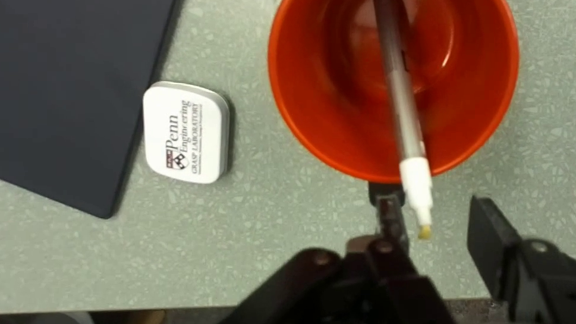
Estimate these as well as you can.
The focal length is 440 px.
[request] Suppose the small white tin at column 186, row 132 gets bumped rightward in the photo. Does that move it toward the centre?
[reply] yes
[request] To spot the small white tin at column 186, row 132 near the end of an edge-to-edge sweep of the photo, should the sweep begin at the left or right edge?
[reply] right
